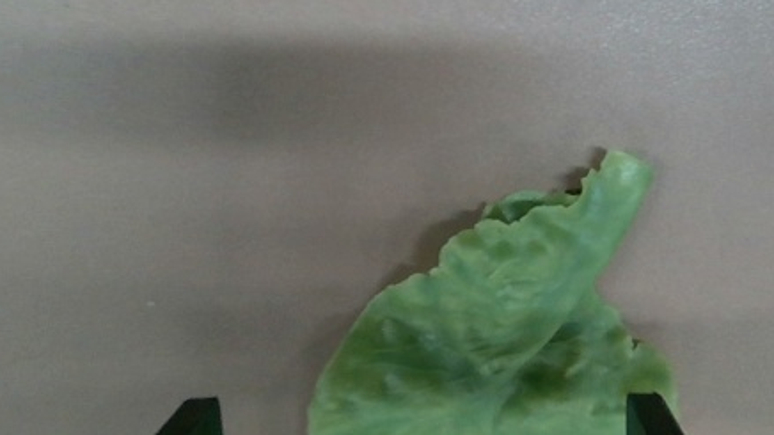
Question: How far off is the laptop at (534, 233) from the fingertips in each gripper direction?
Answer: I don't see any laptop in this image.

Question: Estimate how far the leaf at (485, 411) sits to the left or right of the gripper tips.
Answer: Close to 1.6 cm to the right.

